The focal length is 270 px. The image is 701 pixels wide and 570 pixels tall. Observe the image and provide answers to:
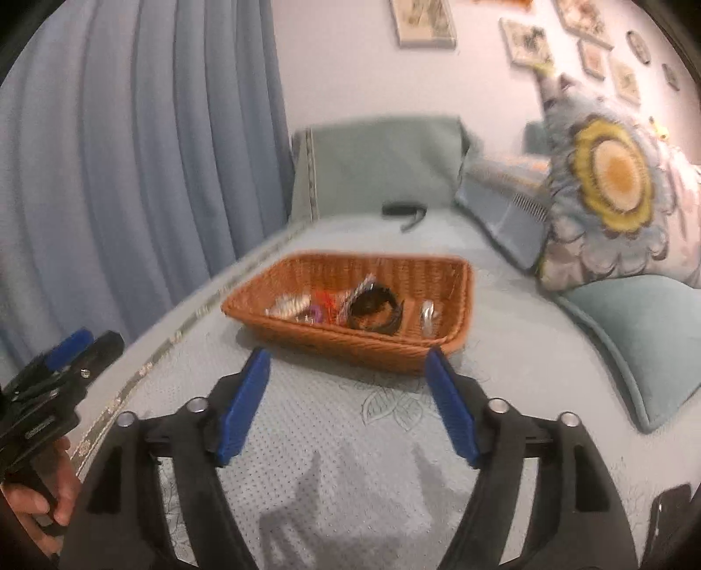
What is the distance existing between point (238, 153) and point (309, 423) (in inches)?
35.91

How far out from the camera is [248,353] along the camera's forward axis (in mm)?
322

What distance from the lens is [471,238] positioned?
68.0cm

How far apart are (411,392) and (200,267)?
70.1 cm

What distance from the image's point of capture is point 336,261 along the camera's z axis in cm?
42.3

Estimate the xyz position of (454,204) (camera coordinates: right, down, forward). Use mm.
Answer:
(446, -343, 1055)

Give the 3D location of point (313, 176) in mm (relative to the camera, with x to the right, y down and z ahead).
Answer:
(-169, -500, 1163)

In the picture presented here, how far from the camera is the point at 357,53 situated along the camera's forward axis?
3.291 ft

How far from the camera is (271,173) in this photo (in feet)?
3.720

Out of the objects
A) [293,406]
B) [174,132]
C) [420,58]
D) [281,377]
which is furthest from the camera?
[420,58]

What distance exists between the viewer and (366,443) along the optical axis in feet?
0.636

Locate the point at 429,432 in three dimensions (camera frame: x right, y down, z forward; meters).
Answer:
(0.066, 0.123, 0.194)

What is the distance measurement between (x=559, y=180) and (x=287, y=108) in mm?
1357

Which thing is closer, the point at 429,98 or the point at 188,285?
the point at 188,285

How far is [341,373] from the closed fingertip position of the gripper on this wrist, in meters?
0.156

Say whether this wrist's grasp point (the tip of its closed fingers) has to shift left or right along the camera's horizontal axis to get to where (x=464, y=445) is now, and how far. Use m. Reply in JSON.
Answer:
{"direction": "right", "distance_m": 0.032}

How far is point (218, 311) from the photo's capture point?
44.1 centimetres

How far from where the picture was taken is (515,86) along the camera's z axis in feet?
2.992

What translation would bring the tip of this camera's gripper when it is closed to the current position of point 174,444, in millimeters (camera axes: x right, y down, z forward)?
(-47, 5, -79)

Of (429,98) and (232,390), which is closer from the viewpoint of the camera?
(232,390)

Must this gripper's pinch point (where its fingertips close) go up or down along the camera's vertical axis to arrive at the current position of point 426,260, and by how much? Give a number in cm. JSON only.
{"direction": "up", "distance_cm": 7.1}

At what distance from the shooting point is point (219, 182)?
78.8 centimetres

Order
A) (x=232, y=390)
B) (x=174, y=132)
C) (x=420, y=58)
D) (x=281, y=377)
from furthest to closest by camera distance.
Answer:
(x=420, y=58), (x=174, y=132), (x=281, y=377), (x=232, y=390)

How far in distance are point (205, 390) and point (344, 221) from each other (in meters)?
0.876

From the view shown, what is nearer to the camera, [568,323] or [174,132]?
[568,323]

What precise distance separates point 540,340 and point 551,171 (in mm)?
263

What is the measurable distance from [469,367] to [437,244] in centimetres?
43.1
